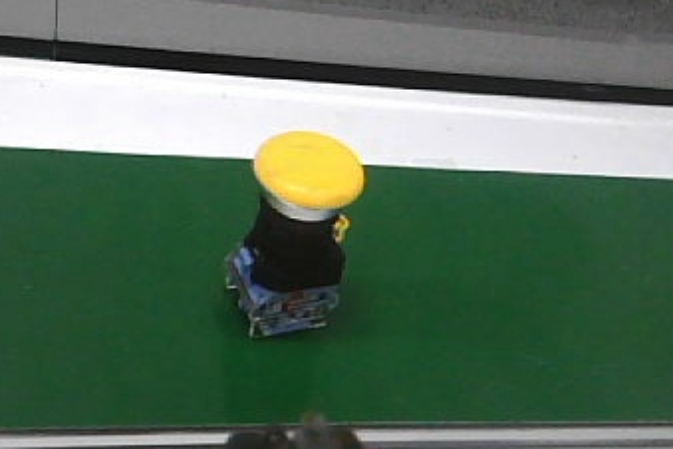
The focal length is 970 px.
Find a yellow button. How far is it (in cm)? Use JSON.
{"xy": [308, 169], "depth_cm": 32.9}
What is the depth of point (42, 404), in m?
0.32
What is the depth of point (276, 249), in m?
0.34
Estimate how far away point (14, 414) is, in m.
0.32
